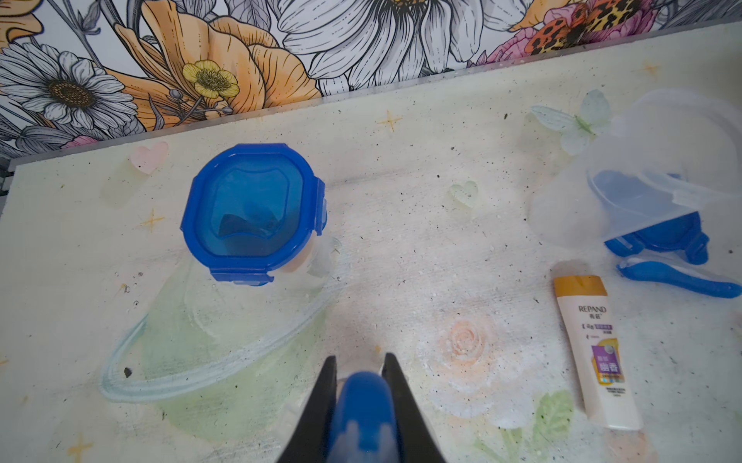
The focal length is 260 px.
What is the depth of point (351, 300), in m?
0.280
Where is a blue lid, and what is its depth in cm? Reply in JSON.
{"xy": [253, 214], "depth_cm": 16.3}
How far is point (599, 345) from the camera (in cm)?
23.1
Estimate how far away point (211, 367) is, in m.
0.263
